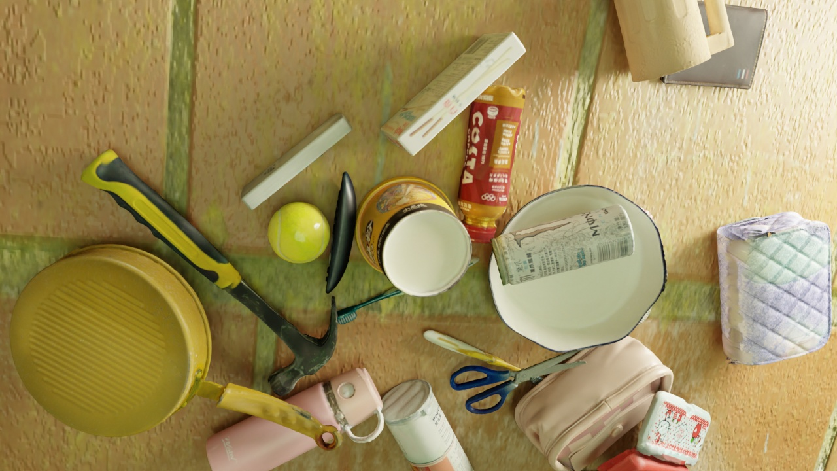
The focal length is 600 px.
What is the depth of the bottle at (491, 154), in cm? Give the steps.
Endpoints: (501, 85), (474, 242)
Actual size: about 17.9 cm
Size in the image = sqrt((501 - 474)^2 + (242 - 85)^2) = 159 px
Distance from the camera = focal length * actual size / size in the image = 600 * 17.9 / 159 = 67.5 cm
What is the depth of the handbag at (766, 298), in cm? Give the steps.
Endpoints: (775, 213), (775, 361)
Actual size: about 19.9 cm
Size in the image = 361 - 213 = 148 px
Distance from the camera = focal length * actual size / size in the image = 600 * 19.9 / 148 = 80.7 cm
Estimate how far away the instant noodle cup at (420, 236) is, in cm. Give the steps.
Endpoints: (416, 177), (416, 296)
Actual size: about 12.9 cm
Size in the image = 296 - 177 = 119 px
Distance from the camera = focal length * actual size / size in the image = 600 * 12.9 / 119 = 65.0 cm
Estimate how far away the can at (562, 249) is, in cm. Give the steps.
Endpoints: (495, 263), (633, 228)
Actual size: about 15.5 cm
Size in the image = sqrt((633 - 495)^2 + (263 - 228)^2) = 142 px
Distance from the camera = focal length * actual size / size in the image = 600 * 15.5 / 142 = 65.5 cm
